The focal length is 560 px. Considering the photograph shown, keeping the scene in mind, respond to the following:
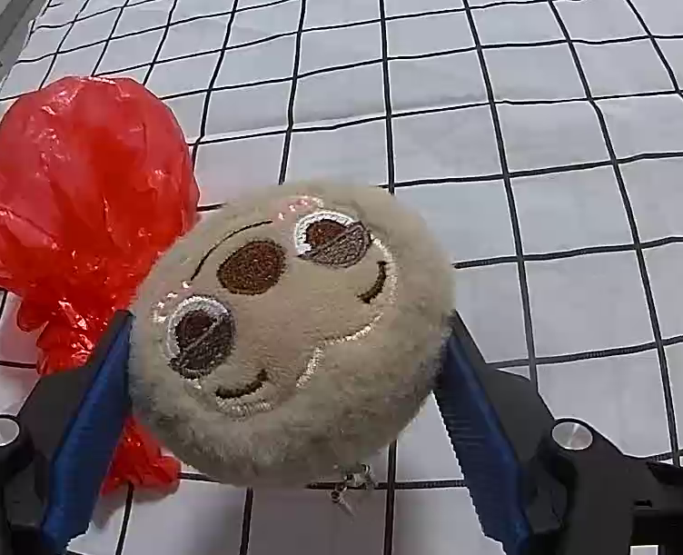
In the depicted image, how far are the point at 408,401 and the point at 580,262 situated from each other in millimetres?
119

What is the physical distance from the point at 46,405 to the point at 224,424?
3.3 cm

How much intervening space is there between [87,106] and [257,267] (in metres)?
0.107

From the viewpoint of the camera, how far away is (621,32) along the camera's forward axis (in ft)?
0.798

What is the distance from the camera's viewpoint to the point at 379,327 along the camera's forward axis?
0.106 metres

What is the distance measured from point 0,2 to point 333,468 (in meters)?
1.716

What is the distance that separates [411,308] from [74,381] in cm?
6.5

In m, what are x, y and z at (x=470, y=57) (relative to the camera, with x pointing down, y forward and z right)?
(-0.105, 0.254, 0.065)

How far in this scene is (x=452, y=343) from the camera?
109mm

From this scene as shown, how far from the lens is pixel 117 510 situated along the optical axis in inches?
7.32

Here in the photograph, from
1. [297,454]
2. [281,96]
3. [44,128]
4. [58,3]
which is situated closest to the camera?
[297,454]

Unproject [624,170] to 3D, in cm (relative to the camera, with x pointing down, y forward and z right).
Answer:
(-4.0, 20.7, 11.8)

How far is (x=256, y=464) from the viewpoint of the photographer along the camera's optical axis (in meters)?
0.102

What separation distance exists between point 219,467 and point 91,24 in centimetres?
37.4

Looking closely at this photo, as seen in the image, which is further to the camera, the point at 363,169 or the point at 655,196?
the point at 363,169

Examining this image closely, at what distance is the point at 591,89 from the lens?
0.755 ft

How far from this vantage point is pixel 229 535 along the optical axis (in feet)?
0.577

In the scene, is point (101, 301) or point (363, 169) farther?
point (363, 169)

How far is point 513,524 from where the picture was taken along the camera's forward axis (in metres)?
0.071

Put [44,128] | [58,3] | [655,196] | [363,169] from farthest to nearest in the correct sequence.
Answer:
[58,3] → [363,169] → [655,196] → [44,128]

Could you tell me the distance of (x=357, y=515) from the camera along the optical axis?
172mm

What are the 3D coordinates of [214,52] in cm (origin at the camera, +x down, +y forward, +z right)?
(-13.2, 30.3, -7.4)

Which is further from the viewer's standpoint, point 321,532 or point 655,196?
point 655,196
